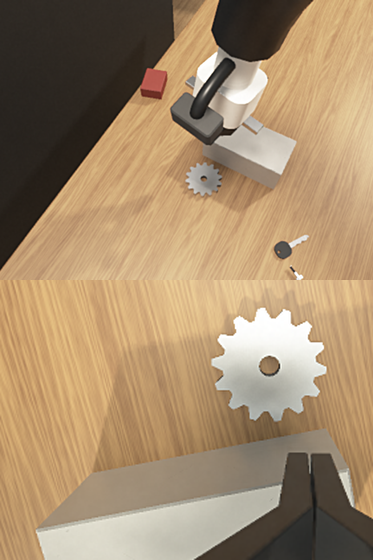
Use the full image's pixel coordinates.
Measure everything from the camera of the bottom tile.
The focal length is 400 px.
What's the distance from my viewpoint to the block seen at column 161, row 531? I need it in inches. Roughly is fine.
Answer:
About 6 in
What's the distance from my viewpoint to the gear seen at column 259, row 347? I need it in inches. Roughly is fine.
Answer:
About 7 in
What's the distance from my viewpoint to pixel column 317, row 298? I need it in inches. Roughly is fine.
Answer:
About 7 in
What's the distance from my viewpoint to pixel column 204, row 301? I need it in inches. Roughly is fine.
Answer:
About 7 in
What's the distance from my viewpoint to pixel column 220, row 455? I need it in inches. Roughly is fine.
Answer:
About 7 in
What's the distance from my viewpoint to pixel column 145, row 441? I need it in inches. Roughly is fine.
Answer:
About 8 in
